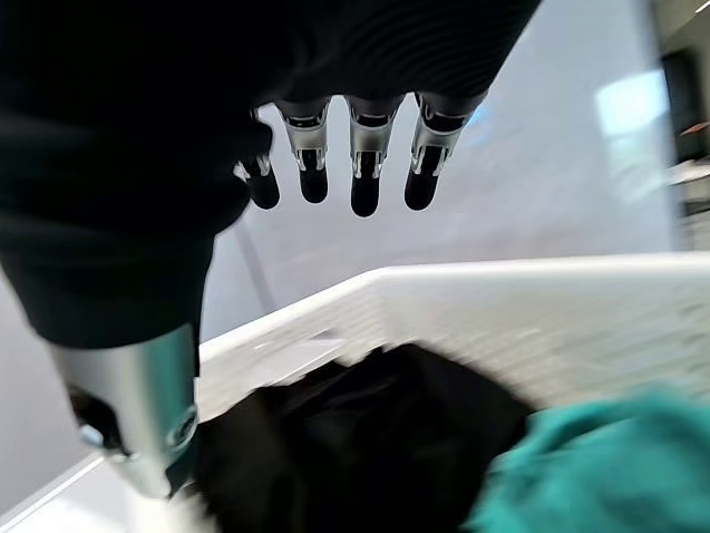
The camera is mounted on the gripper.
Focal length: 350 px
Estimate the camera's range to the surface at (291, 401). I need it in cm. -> 24.6
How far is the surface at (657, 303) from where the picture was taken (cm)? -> 22.4
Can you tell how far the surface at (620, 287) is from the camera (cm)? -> 23.4
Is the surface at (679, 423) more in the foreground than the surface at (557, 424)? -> Yes.
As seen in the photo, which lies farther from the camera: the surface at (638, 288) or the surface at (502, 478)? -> surface at (638, 288)
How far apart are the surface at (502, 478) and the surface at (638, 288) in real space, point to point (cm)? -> 16.6
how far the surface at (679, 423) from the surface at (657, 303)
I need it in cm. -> 13.5
